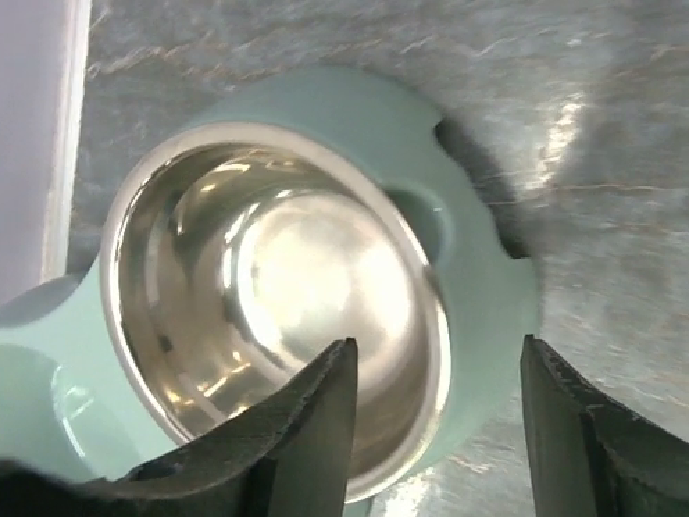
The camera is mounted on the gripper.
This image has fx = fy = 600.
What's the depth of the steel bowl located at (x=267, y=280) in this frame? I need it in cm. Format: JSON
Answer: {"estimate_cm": 25.0}
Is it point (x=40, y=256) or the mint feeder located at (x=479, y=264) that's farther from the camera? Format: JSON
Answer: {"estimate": "point (x=40, y=256)"}
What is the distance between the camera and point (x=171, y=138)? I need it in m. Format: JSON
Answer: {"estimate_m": 0.204}
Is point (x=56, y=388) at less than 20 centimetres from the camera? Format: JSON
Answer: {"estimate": false}
